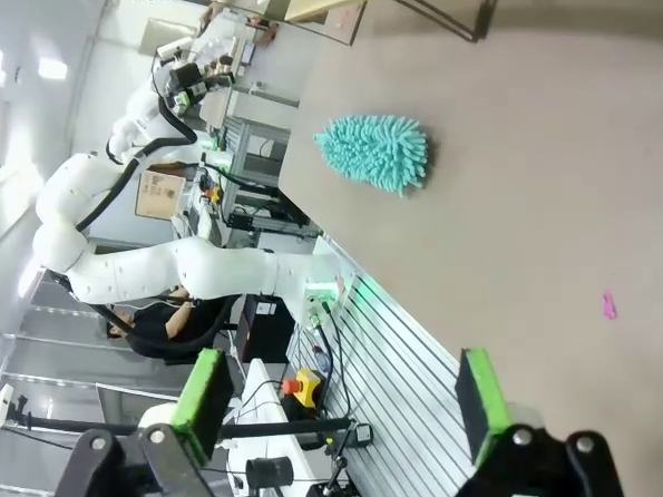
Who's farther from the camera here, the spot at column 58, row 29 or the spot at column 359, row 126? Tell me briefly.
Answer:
Farther: the spot at column 58, row 29
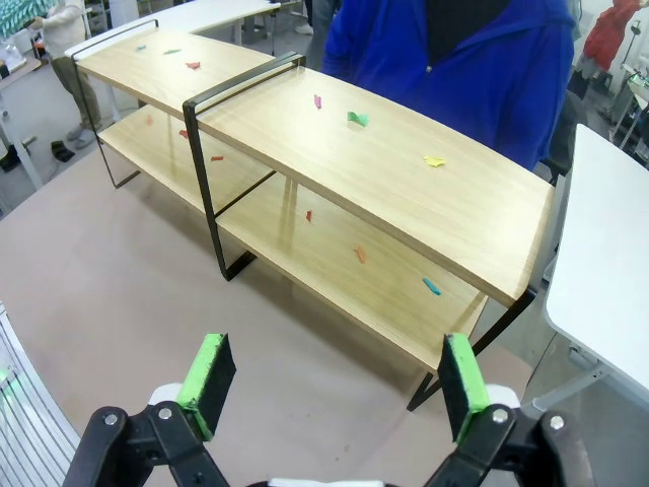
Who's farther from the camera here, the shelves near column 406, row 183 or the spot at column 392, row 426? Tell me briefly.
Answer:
Farther: the spot at column 392, row 426
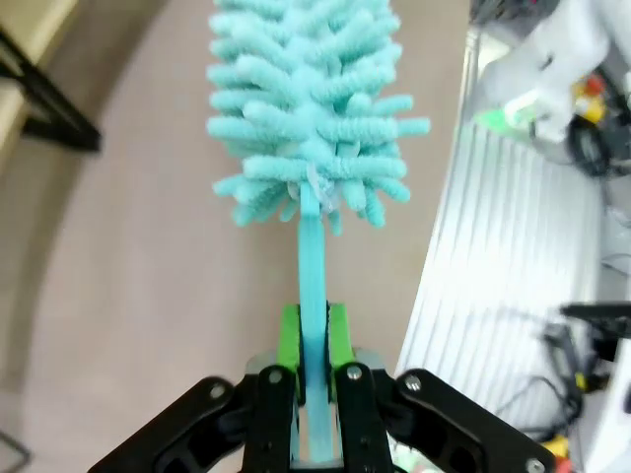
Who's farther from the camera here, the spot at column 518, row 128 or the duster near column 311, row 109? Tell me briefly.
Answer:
Farther: the spot at column 518, row 128
